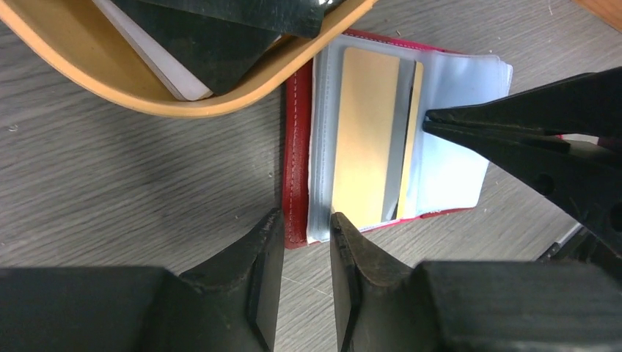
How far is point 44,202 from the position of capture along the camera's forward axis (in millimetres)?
103

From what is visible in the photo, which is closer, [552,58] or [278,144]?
[278,144]

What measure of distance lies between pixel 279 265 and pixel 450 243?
0.526ft

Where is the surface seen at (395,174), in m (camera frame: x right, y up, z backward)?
(0.046, 0.002, -0.173)

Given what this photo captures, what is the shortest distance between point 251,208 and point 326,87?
63mm

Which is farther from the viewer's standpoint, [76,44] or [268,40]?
[268,40]

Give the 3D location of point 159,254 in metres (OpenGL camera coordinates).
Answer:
(-0.061, -0.030, -0.126)

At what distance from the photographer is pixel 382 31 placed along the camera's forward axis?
15.9 centimetres

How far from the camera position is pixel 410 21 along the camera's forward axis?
0.548 feet

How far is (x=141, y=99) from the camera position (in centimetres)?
7.4

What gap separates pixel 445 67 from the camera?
0.579 feet

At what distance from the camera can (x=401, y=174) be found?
6.90 inches

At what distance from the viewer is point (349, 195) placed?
158 mm

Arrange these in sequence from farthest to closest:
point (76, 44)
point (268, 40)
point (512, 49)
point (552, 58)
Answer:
point (552, 58), point (512, 49), point (268, 40), point (76, 44)

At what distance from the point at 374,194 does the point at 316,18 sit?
97 mm

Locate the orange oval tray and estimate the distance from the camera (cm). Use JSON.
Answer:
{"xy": [220, 103], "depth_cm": 8.4}

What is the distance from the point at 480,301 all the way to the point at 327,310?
16.5 cm

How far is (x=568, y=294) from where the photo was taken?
3.2 centimetres
